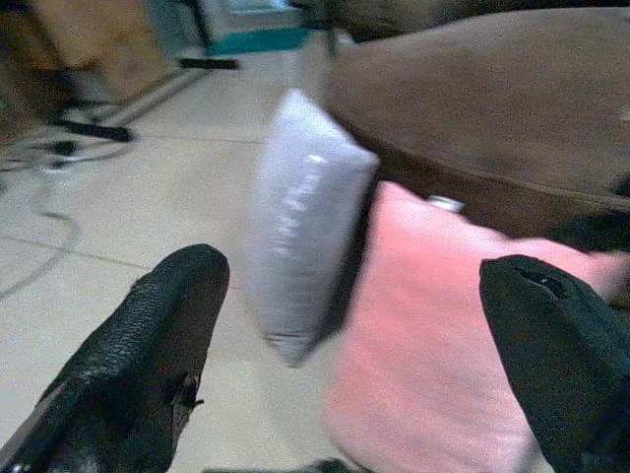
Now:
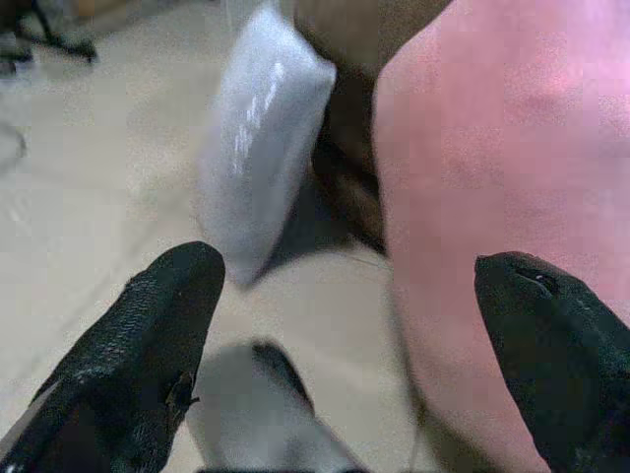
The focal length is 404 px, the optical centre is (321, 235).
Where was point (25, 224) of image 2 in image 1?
[79, 310]
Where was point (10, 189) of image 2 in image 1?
[65, 277]
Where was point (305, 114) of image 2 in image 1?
[346, 197]
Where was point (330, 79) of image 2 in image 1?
[371, 165]
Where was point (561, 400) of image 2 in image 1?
on the gripper
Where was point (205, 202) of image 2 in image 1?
[251, 283]
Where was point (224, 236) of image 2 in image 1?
[272, 312]
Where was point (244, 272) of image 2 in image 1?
[293, 348]
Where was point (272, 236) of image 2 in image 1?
[319, 311]
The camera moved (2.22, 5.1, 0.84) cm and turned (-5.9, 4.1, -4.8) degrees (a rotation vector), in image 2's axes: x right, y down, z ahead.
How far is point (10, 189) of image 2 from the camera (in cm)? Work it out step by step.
In image 1: (65, 277)
Lens distortion: small
Without the rotation = (65, 277) rotated by (5.9, -4.1, 4.8) degrees = (22, 213)
Shift in y = 213 - 189 = 24 px
Pixels from centre = 213 - 235 = -22 px
Depth = (focal length · move down - pixels from centre · move ahead) / shift = (404 · 5.1 - (-22) · 0.84) / 24 = (2060.4 - (-18.48)) / 24 = 2078.88 / 24 = 86.6 cm
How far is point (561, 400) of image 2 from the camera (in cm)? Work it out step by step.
In image 1: it moves with the camera, so can't triangulate
Estimated depth ≈ 7.0 cm
